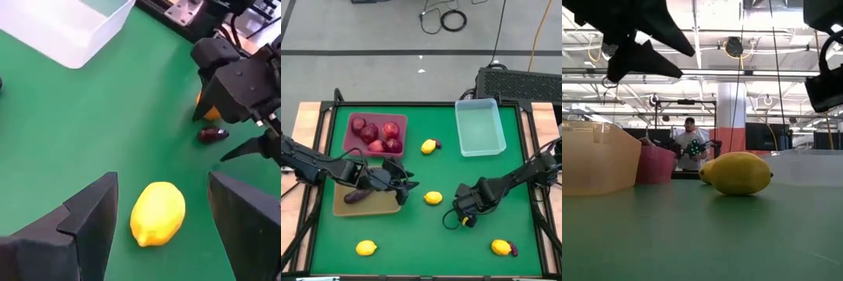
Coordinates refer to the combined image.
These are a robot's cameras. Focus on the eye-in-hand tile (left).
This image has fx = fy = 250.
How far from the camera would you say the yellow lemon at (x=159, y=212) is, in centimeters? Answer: Around 23.4 cm.
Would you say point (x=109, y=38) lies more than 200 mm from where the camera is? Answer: Yes.
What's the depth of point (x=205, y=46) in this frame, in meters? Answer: Approximately 0.310 m.
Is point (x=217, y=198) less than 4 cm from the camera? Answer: No.
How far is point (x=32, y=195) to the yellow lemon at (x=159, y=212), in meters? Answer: Around 0.123 m.
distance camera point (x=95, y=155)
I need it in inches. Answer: Estimated at 11.5 in.
